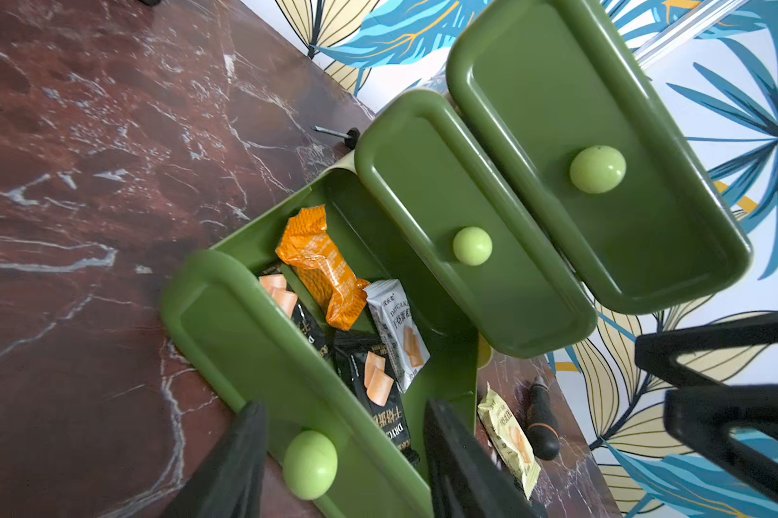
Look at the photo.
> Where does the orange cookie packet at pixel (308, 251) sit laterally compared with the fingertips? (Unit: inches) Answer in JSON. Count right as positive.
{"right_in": -1.0}
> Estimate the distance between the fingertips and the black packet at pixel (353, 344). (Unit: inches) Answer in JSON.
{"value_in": 5.0}
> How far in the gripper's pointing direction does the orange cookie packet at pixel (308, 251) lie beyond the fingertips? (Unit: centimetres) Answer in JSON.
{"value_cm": 13.4}
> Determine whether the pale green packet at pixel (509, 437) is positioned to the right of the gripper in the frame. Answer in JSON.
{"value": true}
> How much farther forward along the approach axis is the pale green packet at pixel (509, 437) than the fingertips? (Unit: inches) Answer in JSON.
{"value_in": 5.4}
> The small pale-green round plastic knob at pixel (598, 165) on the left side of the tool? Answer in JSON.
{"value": false}
